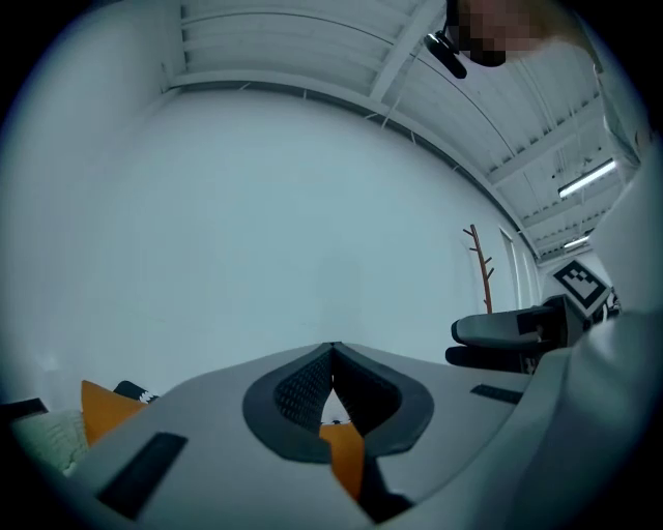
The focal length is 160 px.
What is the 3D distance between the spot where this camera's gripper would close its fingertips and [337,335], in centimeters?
49.2

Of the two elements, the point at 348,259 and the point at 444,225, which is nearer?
the point at 348,259

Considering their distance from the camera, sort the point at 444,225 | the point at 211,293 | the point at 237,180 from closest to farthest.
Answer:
the point at 211,293 < the point at 237,180 < the point at 444,225

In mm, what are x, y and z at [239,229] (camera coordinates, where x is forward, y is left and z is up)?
(561, 359, 150)

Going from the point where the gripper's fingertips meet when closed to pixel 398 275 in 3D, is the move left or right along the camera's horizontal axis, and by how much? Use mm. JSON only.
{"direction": "right", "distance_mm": 322}

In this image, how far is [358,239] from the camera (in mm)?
720

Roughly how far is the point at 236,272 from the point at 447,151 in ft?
7.806

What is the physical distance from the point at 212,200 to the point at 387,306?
2.963ft

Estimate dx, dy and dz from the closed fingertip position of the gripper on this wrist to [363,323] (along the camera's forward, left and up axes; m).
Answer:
(0.494, -0.120, -0.173)

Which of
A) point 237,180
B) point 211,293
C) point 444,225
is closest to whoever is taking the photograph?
point 211,293

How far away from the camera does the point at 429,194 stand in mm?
1067

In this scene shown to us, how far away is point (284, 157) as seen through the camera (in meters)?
0.737

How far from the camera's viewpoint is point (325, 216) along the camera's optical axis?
2.296 ft

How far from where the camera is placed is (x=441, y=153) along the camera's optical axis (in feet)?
4.630

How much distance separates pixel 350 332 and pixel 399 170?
117.0 centimetres

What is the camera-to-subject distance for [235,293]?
1.624 feet

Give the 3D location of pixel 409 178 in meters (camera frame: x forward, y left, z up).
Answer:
(1.036, -0.600, 0.679)

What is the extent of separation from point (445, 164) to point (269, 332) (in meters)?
2.380

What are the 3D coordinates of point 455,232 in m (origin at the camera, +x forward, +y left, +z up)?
(1.048, -0.988, 0.278)

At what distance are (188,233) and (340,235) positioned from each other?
0.641 meters

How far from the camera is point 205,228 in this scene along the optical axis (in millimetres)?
518

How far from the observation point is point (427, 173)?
1170mm

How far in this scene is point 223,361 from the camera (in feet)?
1.361

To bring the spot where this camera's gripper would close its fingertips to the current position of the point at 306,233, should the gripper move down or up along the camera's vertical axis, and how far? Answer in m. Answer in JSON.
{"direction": "up", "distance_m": 0.195}

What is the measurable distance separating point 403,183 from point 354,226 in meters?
0.616

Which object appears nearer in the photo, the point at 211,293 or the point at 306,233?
the point at 211,293
